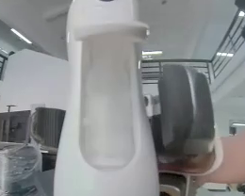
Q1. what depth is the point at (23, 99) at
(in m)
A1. roughly 3.606 meters

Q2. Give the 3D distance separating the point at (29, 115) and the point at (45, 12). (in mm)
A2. roughly 5491 millimeters

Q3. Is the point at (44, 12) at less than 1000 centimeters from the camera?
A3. yes

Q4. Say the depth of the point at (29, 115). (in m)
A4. roughly 2.914 meters

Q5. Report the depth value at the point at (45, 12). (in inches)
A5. roughly 232.0 inches

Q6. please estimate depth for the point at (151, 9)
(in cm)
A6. roughly 582.9 centimeters

